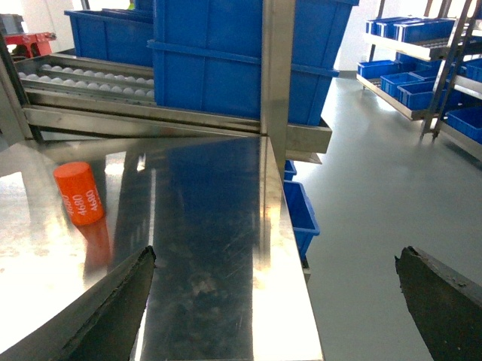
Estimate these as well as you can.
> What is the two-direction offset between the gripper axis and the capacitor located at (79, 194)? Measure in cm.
24.6 to the left and 14.9 down
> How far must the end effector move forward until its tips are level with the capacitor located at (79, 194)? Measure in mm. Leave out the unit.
276
